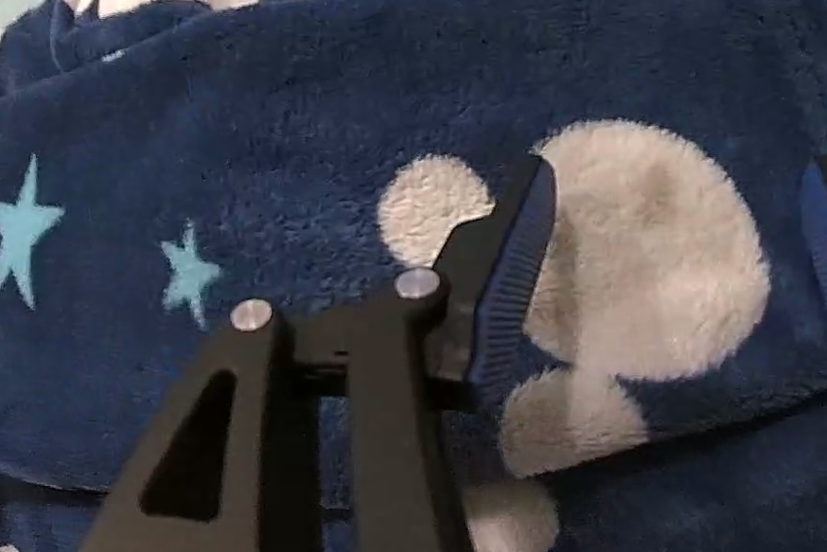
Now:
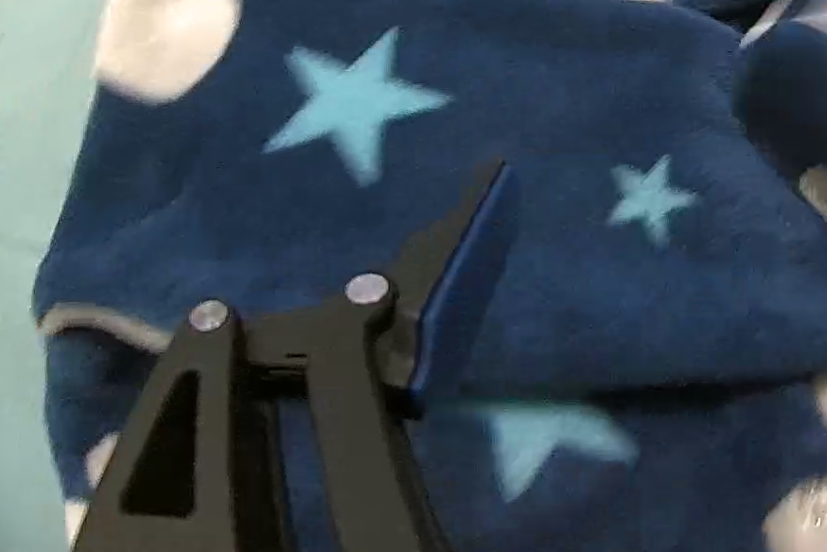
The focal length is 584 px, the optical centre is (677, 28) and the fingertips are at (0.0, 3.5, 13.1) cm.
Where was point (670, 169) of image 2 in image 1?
[196, 235]
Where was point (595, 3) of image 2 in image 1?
[148, 46]
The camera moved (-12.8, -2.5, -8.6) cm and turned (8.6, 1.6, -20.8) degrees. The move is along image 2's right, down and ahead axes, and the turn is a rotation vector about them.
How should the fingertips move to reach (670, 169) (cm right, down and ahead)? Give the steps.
Match in image 1: (196, 235)
Lens distortion: too large to triangulate
Depth by eye ≈ 18.4 cm
Right of the camera = (x - centre x) * depth / focal length = (670 - 677) * 18.4 / 584 = -0.2 cm
Down from the camera = (y - centre y) * depth / focal length = (169 - 28) * 18.4 / 584 = 4.4 cm
Offset = (right, down, depth) - fingertips = (-0.2, 4.4, 18.4) - (0.0, 3.5, 13.1) = (-0.2, 0.9, 5.3) cm
Between the fingers? no
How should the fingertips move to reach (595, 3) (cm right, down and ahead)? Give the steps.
Match in image 1: (148, 46)
Lens distortion: too large to triangulate
Depth by eye ≈ 20.8 cm
Right of the camera = (x - centre x) * depth / focal length = (595 - 677) * 20.8 / 584 = -2.9 cm
Down from the camera = (y - centre y) * depth / focal length = (3 - 28) * 20.8 / 584 = -0.9 cm
Offset = (right, down, depth) - fingertips = (-2.9, -0.9, 20.8) - (0.0, 3.5, 13.1) = (-2.9, -4.4, 7.7) cm
Between the fingers? no
